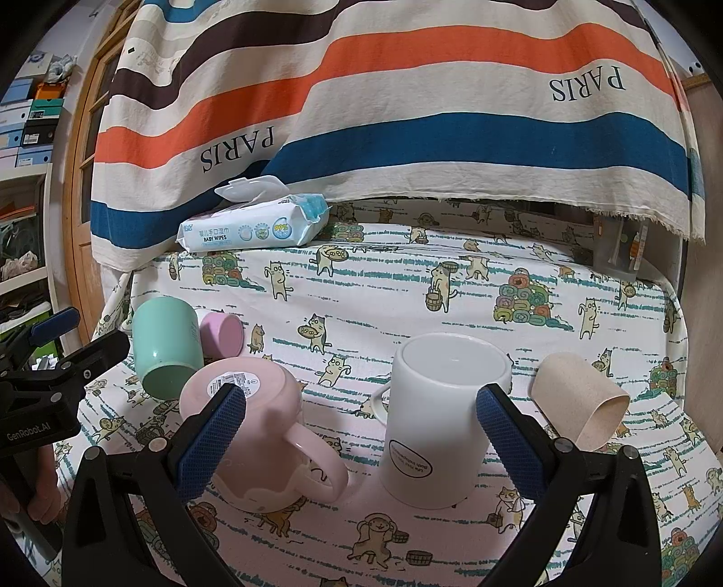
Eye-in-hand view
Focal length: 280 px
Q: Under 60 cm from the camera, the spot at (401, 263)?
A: yep
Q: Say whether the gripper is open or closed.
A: The gripper is open.
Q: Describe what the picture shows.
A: A gripper with blue-padded fingers faces several cups and mugs on a cat-patterned cloth, with a pack of baby wipes and a striped fabric behind them.
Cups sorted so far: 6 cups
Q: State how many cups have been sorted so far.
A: 6 cups
